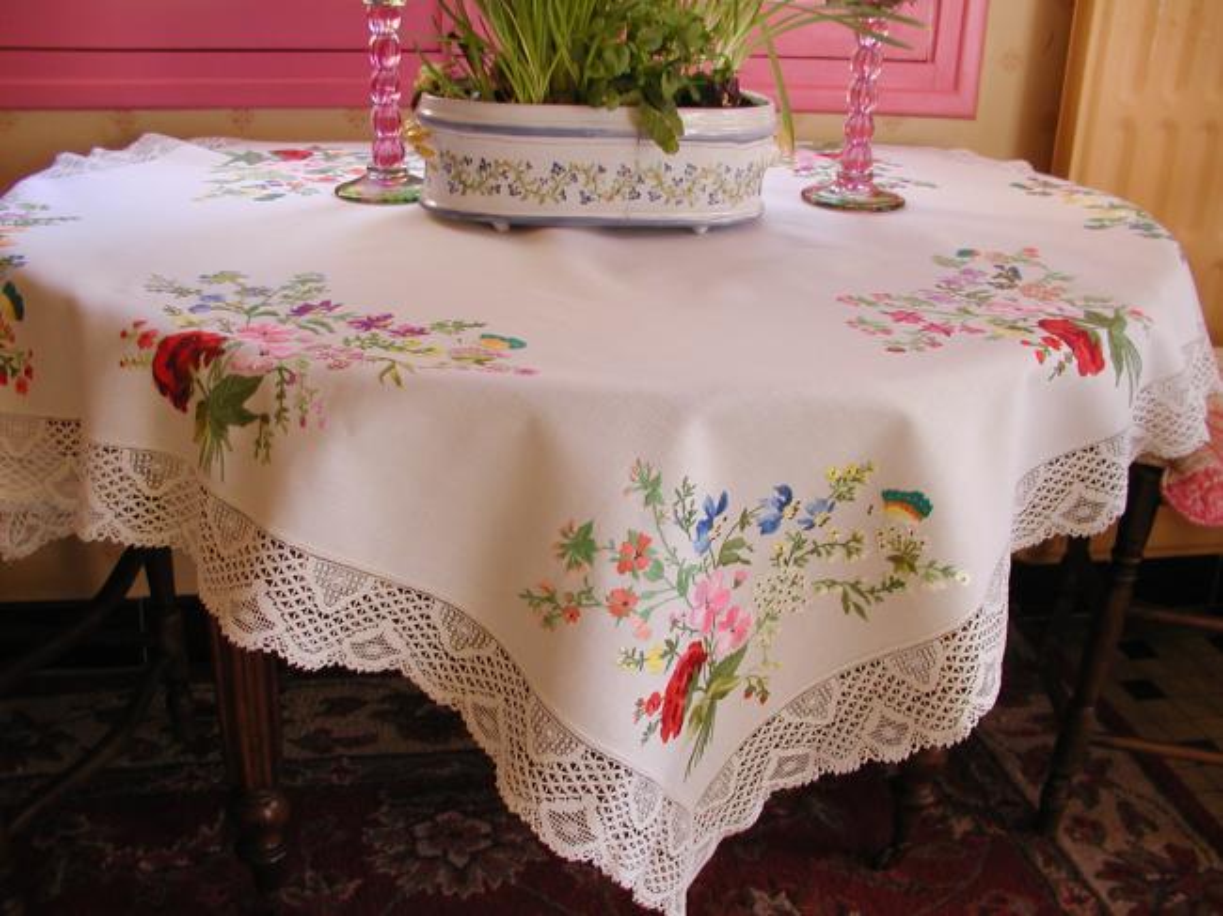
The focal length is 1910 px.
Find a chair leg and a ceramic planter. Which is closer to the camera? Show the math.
Chair leg: pixel (1101, 642), depth ≈ 193.7 cm
Ceramic planter: pixel (593, 164), depth ≈ 162.0 cm
Depths: 162.0 < 193.7
Closer to the camera: ceramic planter
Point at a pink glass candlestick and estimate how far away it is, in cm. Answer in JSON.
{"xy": [858, 134], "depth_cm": 183.1}
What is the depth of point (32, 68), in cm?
209.4
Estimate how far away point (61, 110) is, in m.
2.122
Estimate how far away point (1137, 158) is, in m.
2.308
